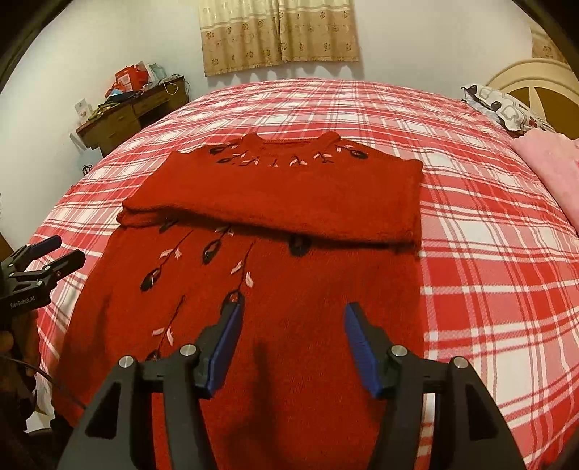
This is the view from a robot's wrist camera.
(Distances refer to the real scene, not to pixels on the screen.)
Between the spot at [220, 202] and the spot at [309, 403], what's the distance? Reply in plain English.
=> I'd say 7.8 inches.
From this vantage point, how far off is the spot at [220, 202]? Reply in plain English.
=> Its depth is about 8.6 inches.
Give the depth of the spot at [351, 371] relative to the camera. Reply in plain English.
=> The depth is 4.8 inches.
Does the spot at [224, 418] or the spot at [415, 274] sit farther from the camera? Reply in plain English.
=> It would be the spot at [415, 274].
